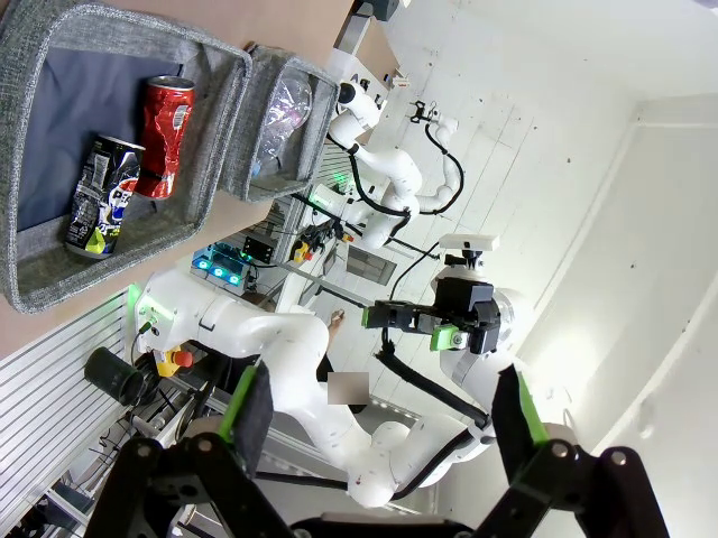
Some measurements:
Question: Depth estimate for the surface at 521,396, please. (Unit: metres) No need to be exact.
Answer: 0.11 metres

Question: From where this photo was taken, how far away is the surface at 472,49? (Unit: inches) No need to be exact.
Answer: 124 inches

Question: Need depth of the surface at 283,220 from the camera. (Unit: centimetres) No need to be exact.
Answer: 190 centimetres

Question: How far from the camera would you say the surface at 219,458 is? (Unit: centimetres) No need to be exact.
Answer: 9 centimetres

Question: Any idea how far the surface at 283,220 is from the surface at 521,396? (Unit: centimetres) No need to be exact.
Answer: 187 centimetres

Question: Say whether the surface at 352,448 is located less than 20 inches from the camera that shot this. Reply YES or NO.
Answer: NO

